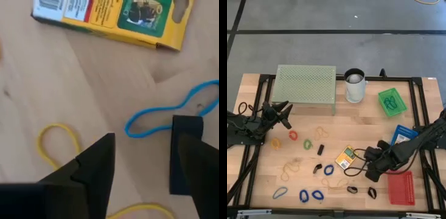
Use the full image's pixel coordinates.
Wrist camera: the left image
the yellow card pack at x=112, y=17 lateral offset from jaws (cm; count right as positive)	-2.3
forward gripper travel left to the yellow card pack at x=112, y=17 (cm)	6.1
gripper-frame vertical shift to the yellow card pack at x=112, y=17 (cm; count up as positive)	6.7
